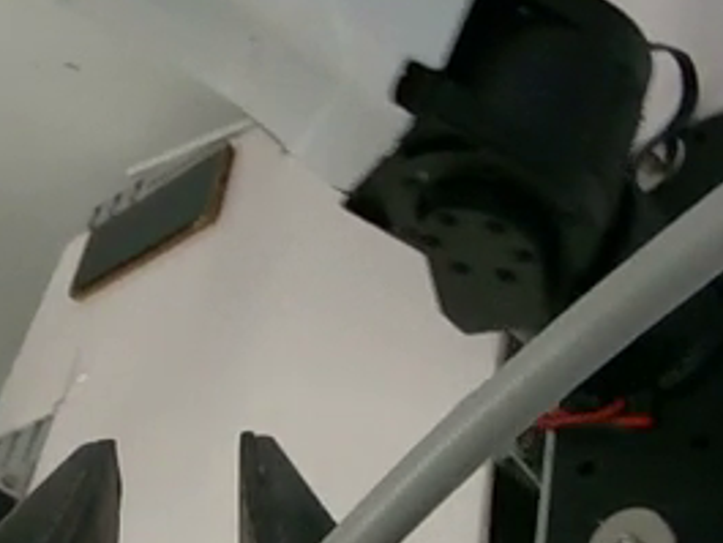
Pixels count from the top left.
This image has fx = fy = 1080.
Pick the farther one: the point at 276,206 or the point at 312,135. Reply in plain English.

The point at 276,206 sits farther back.

Is it the point at 257,296 or the point at 506,20 that's farther from the camera? Reply in plain English.

The farther one is the point at 257,296.

camera to the point at 416,178 distance pls
Reply in plain English.

305 mm, roughly.

Out of the point at 386,296 and the point at 143,298, which one is the farther away? Reply in plain English.

The point at 143,298 is farther.

